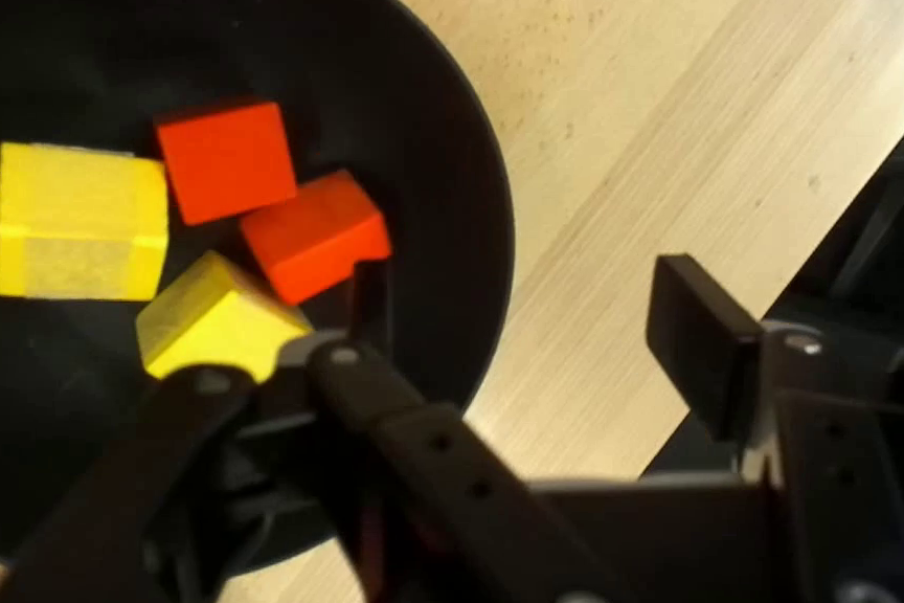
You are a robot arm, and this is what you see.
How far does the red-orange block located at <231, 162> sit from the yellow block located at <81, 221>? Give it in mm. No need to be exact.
45 millimeters

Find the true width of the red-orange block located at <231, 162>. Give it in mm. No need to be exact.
35 millimeters

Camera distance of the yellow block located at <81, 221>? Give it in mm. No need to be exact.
201 millimeters

